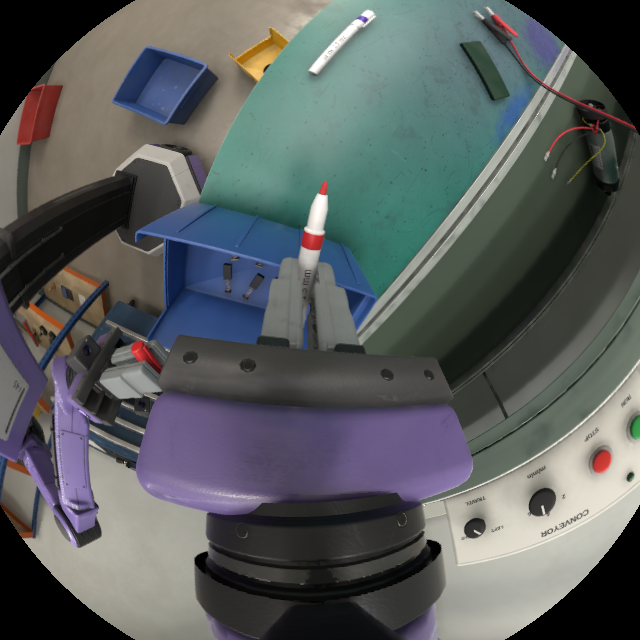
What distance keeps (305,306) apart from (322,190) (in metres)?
0.08

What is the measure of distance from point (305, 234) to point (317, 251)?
0.042ft

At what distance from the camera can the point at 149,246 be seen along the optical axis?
73.6cm

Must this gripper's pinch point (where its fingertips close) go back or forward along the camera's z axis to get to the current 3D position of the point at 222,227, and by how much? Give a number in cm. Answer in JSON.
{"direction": "forward", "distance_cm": 4.4}

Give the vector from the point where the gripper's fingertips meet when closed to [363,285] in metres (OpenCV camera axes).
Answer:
(0.053, -0.005, 0.061)

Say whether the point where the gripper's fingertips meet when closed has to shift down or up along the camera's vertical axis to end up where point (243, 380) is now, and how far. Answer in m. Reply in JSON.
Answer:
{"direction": "down", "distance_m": 0.045}

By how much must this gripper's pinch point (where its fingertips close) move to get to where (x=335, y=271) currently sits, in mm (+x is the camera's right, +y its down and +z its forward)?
(26, -18, 59)

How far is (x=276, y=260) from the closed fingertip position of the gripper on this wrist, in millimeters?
45

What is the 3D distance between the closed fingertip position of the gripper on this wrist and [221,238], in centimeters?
9.1

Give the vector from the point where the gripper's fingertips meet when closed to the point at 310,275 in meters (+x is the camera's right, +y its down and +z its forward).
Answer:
(0.005, 0.001, -0.012)

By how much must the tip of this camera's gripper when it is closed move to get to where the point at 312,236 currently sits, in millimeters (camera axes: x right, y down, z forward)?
(7, -19, -30)

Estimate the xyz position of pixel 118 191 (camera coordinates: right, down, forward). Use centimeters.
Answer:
(-73.7, -47.0, 47.5)

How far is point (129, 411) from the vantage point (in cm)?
70.6

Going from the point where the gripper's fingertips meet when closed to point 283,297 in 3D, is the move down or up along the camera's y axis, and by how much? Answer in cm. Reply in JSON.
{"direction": "down", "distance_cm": 1.8}

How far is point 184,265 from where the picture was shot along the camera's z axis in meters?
0.28

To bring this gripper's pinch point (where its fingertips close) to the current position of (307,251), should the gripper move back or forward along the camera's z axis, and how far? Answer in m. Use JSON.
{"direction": "back", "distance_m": 0.023}

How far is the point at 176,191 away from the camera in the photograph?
616 millimetres

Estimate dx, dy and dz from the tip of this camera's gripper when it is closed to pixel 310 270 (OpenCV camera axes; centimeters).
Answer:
(0.5, -0.2, -1.5)

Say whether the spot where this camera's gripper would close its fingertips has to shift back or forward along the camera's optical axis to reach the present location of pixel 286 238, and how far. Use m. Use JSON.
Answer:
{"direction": "forward", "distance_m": 0.080}
